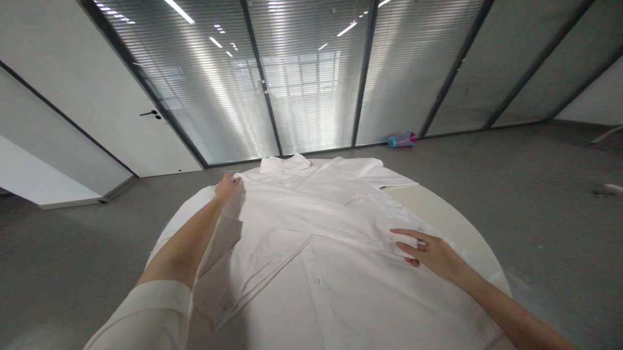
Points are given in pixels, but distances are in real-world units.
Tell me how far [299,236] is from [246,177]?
0.35 metres

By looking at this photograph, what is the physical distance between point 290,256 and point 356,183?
13.86 inches

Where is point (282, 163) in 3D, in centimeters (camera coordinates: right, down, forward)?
(-12.2, -6.0, 65.6)

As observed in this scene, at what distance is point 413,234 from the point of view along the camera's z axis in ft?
1.13

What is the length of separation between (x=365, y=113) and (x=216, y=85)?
2705 millimetres

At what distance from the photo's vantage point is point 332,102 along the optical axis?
707.3cm

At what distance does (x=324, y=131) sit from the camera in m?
6.07

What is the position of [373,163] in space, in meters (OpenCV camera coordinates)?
(0.246, -0.059, 0.679)

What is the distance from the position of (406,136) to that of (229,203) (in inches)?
99.63

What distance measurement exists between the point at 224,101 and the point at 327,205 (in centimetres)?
364.0

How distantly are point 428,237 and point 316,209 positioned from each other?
24.5 cm

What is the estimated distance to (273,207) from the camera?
1.526 feet

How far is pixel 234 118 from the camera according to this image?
323.2cm

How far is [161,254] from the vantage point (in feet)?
0.79

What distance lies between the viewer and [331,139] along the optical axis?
599.8 centimetres

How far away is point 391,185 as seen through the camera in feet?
1.85

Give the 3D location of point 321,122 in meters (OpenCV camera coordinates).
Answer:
(0.393, -2.795, 6.508)

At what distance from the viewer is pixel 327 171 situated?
0.62 m
